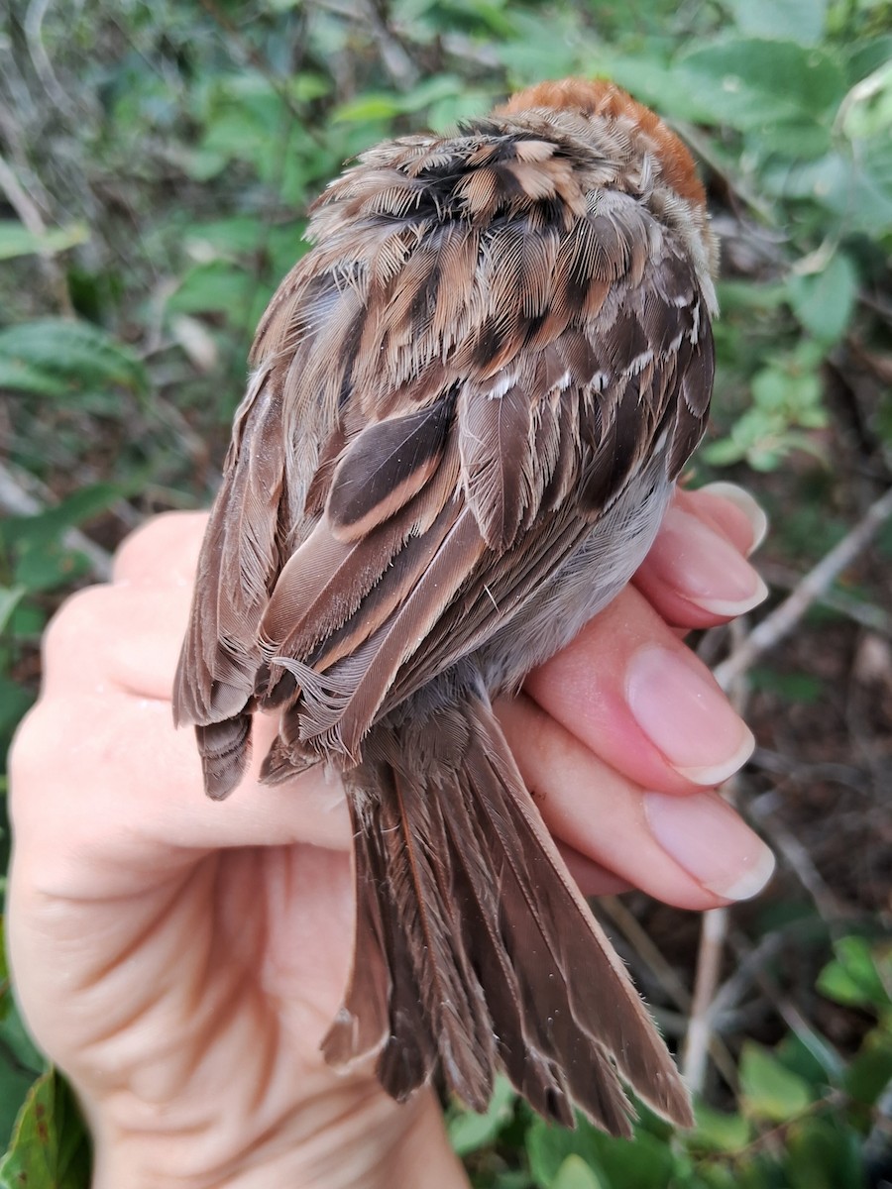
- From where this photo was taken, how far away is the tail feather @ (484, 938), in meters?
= 0.127
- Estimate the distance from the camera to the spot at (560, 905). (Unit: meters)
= 0.124
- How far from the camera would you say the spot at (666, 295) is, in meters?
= 0.127
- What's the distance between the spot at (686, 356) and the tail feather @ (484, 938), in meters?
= 0.070
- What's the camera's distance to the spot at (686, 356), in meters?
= 0.131
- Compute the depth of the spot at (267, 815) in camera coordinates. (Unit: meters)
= 0.126
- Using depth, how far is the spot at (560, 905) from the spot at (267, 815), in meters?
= 0.034
